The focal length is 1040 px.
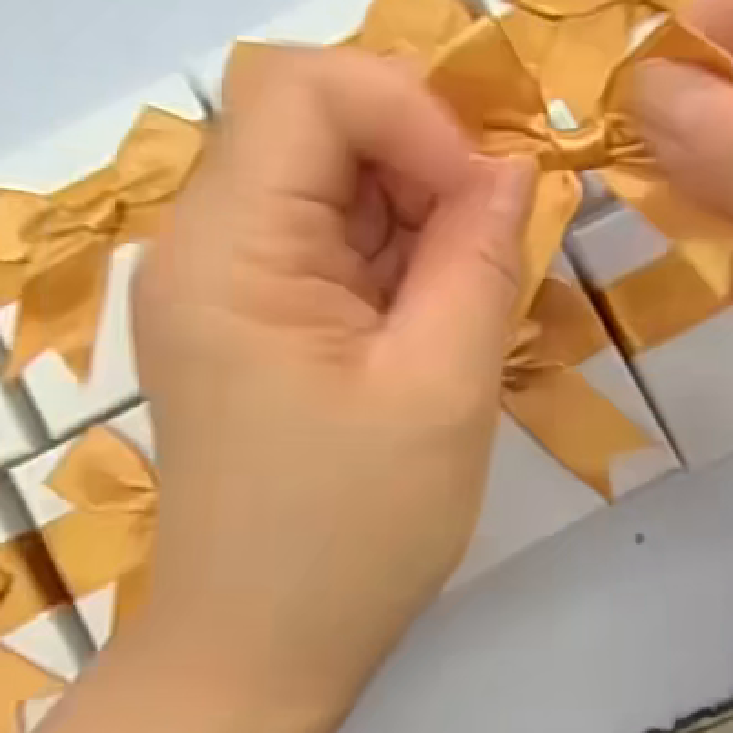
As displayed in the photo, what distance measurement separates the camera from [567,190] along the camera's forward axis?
195 millimetres

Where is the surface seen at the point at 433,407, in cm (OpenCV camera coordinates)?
(1.1, 0.6, 16.3)

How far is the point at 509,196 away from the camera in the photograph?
189 mm

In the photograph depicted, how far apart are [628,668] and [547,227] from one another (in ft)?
0.471

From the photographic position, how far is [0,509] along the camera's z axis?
267 millimetres

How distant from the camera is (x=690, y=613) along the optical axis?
0.921 feet

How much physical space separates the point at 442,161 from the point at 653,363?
10.9 centimetres

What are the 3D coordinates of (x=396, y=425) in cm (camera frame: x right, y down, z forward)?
(0.5, 0.9, 16.1)

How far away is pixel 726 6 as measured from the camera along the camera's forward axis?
0.181m

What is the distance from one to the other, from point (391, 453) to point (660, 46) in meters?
0.089

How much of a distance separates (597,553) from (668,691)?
0.138 feet

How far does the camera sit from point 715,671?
279 mm

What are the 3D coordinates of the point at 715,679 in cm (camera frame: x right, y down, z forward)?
(9.7, 8.6, 27.9)

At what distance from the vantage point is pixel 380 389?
0.162 metres

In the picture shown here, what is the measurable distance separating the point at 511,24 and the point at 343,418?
0.494 ft

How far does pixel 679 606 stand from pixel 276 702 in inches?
5.92

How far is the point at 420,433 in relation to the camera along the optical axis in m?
0.162

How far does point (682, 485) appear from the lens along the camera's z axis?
0.926ft
